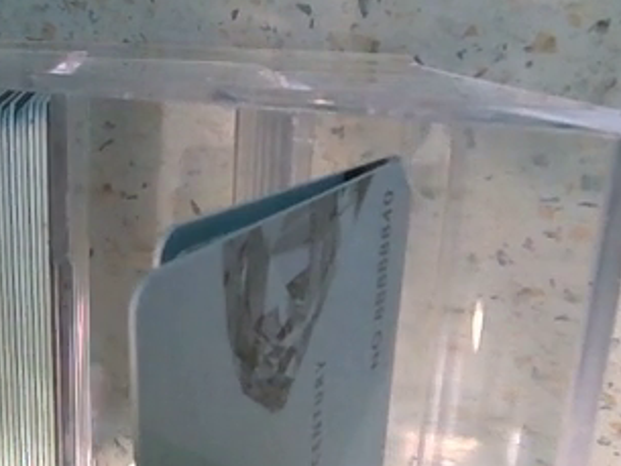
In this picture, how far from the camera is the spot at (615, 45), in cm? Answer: 13.9
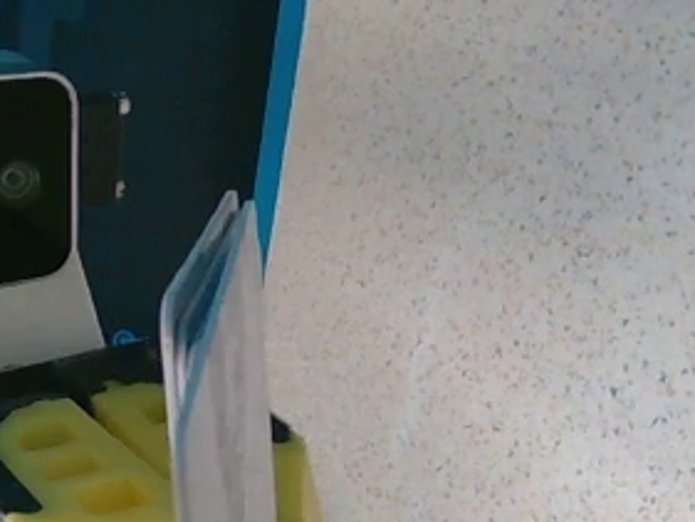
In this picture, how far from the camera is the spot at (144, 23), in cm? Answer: 74.4
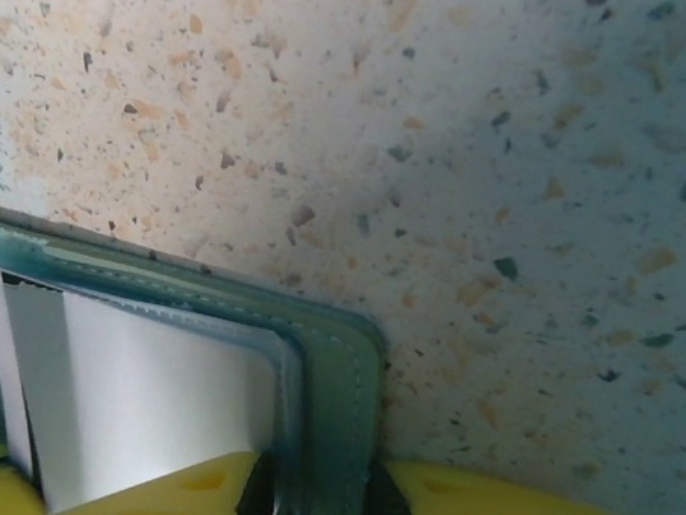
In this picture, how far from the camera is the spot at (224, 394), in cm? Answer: 9.1
